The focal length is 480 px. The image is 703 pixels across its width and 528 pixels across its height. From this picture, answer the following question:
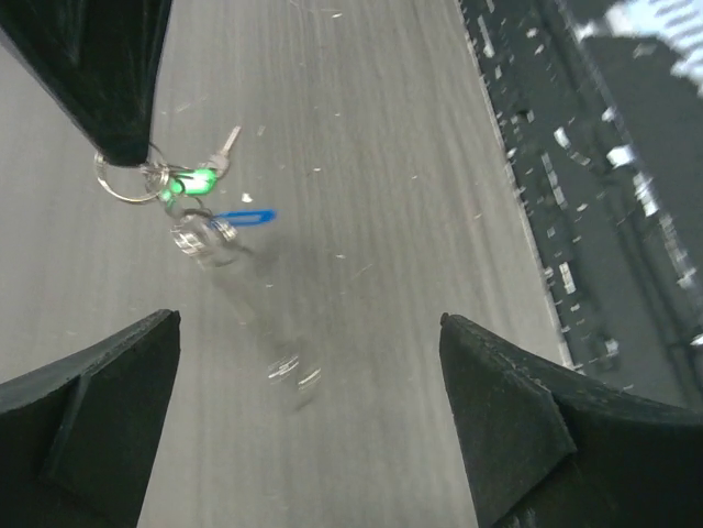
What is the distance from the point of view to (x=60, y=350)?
0.393 metres

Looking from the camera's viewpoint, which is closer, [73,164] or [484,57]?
[484,57]

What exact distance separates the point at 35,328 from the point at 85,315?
65mm

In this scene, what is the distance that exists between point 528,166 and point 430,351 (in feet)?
0.416

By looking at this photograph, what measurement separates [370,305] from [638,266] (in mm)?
144

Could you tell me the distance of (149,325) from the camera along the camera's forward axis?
125 mm

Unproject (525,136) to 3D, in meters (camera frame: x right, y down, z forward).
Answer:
(0.107, -0.079, 0.303)

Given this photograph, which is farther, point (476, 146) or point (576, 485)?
point (476, 146)

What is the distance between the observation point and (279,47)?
0.431m

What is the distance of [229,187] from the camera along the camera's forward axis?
1.274 feet

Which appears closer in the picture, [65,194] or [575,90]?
[575,90]

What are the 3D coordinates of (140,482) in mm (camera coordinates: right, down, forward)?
(-52, 54, 113)

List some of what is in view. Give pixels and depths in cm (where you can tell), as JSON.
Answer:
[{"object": "green-tagged key", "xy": [192, 182], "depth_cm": 40.6}, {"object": "small round ring", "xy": [124, 179]}, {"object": "blue-tagged key", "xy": [241, 216], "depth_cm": 36.9}]

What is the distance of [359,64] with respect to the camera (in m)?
0.383

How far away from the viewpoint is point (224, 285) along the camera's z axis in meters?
0.351

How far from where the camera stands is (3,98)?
63.4 cm

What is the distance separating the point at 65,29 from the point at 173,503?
28.3 centimetres

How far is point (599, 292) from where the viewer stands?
25.4 centimetres
